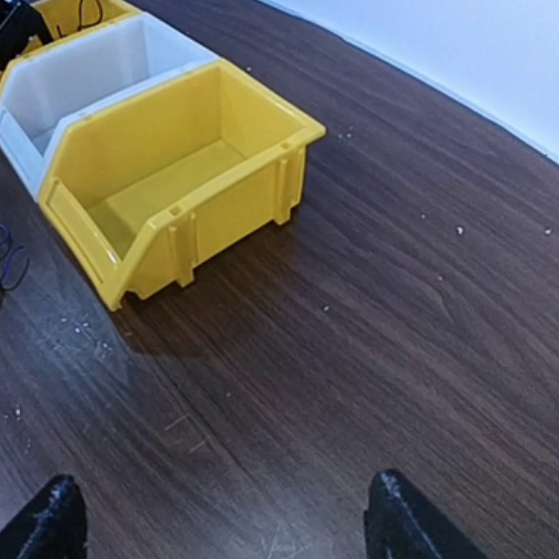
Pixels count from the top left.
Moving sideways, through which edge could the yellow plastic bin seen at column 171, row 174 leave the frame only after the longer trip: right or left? right
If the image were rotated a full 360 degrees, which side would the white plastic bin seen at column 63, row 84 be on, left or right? left
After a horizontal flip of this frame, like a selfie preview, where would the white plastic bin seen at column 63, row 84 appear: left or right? right
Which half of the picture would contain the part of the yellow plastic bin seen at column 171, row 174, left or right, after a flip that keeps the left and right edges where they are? left
